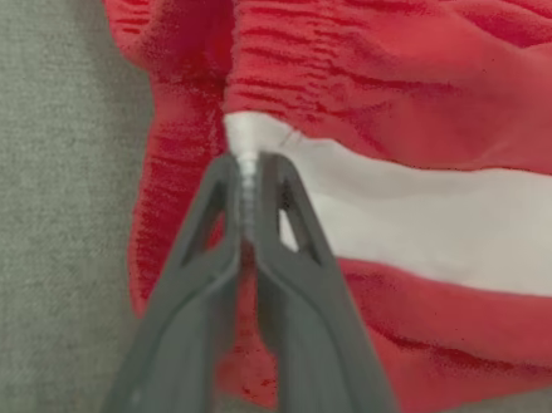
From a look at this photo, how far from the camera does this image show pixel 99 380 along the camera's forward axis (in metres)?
0.116

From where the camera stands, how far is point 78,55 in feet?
0.517

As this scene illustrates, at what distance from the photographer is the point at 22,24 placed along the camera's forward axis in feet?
0.517

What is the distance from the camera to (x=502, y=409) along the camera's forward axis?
5.72 inches

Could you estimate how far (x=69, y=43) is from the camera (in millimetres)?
159

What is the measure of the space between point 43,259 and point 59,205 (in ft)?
0.043

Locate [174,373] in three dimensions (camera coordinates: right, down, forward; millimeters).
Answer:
(-11, 17, 66)

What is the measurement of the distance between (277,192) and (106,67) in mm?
87

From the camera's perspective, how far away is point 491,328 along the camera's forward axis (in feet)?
0.445

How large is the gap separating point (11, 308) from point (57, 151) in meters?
0.038

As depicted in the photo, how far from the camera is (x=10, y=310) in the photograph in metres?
0.117

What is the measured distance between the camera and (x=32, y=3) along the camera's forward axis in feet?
0.538

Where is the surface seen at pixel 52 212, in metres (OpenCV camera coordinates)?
(-0.047, 0.001, 0.130)

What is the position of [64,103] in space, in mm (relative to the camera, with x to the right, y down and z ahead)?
(-52, -25, 147)

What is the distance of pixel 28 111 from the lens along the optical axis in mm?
142
